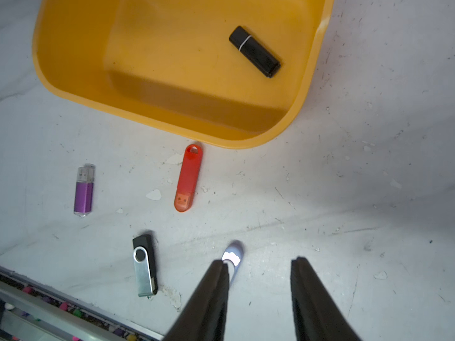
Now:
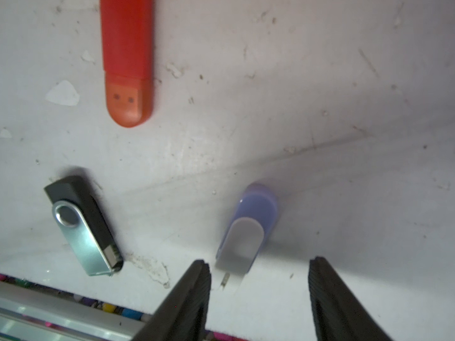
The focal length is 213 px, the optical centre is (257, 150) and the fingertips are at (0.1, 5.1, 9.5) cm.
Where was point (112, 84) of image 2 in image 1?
[179, 193]
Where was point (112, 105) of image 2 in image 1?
[176, 202]
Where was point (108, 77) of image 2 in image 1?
[178, 191]
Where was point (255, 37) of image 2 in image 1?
[236, 179]
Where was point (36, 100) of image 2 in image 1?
[141, 196]
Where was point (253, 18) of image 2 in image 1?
[236, 173]
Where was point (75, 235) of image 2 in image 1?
[140, 266]
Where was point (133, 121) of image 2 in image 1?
[183, 209]
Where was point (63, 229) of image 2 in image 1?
[135, 262]
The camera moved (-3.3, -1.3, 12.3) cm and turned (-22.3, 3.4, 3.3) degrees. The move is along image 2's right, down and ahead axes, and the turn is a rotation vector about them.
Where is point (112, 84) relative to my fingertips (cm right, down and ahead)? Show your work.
Match in image 1: (179, 193)
Lens distortion: small
Without the rotation = (179, 193) rotated by (22.3, -3.4, -3.3) degrees = (165, 114)
Shift in x = 165 - 112 = 53 px
Pixels from centre = 165 - 257 = -92 px
Depth = (focal length * move right - pixels from centre * move ahead) / shift = (213 * (-3.3) - (-92) * 12.3) / 53 = (-702.9 - (-1131.6)) / 53 = 428.7 / 53 = 8.1 cm
Right of the camera ≈ -5.5 cm
Down from the camera ≈ -2.3 cm
Offset = (right, down, depth) - fingertips = (-5.5, -2.3, 8.1) - (0.1, 5.1, 9.5) = (-5.6, -7.4, -1.4) cm
Between the fingers? no
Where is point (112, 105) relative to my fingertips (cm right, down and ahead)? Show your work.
Match in image 1: (176, 202)
Lens distortion: small
Without the rotation = (176, 202) rotated by (22.3, -3.4, -3.3) degrees = (164, 123)
Shift in x = 164 - 112 = 52 px
Pixels from centre = 164 - 257 = -93 px
Depth = (focal length * move right - pixels from centre * move ahead) / shift = (213 * (-3.3) - (-93) * 12.3) / 52 = (-702.9 - (-1143.9)) / 52 = 441 / 52 = 8.5 cm
Right of the camera ≈ -5.8 cm
Down from the camera ≈ -1.6 cm
Offset = (right, down, depth) - fingertips = (-5.8, -1.6, 8.5) - (0.1, 5.1, 9.5) = (-5.9, -6.7, -1.0) cm
Between the fingers? no
